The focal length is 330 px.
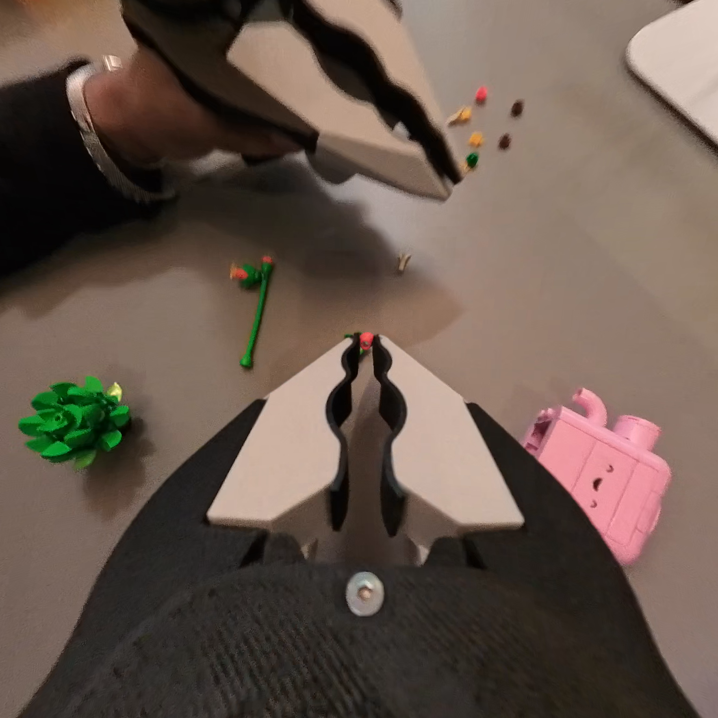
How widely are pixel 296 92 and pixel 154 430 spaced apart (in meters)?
0.187

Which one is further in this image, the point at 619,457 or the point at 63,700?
the point at 619,457

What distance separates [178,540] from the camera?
6.0 centimetres

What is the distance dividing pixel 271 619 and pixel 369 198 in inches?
8.96

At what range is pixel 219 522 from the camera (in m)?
0.064

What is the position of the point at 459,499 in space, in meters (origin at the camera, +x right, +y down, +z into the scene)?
(0.021, 0.029, 0.067)

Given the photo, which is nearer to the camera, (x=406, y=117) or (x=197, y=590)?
(x=197, y=590)

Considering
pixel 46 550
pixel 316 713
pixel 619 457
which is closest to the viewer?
pixel 316 713

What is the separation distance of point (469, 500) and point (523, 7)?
0.360 m

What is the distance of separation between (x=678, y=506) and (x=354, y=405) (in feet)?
0.533

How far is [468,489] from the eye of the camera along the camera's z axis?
2.70 inches

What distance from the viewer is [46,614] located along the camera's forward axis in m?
0.177

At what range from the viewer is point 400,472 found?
7.3 cm

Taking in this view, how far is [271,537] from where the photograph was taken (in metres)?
0.061

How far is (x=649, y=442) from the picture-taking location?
136mm

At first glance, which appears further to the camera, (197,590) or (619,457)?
(619,457)

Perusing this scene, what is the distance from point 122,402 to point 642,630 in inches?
9.69

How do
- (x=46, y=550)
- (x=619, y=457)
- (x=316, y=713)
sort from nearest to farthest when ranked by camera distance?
(x=316, y=713)
(x=619, y=457)
(x=46, y=550)

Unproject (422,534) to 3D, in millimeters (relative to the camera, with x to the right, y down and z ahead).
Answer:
(14, 39, 70)

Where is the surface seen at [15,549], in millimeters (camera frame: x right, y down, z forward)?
(-195, 109, 189)

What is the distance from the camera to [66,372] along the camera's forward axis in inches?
8.54

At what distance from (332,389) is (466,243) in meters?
0.151

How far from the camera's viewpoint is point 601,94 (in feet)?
0.716
